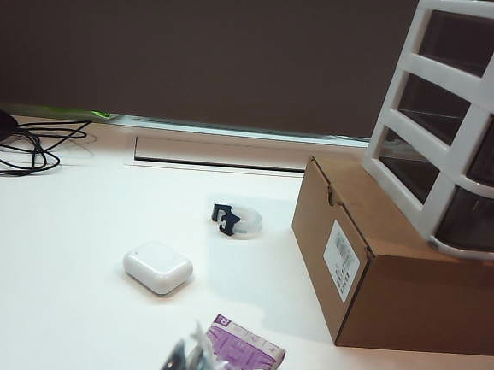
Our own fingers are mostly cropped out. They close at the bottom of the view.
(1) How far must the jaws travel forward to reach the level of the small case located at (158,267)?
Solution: 0.192 m
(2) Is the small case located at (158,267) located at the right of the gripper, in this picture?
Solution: no
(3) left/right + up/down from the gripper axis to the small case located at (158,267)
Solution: left 0.050 m, down 0.122 m
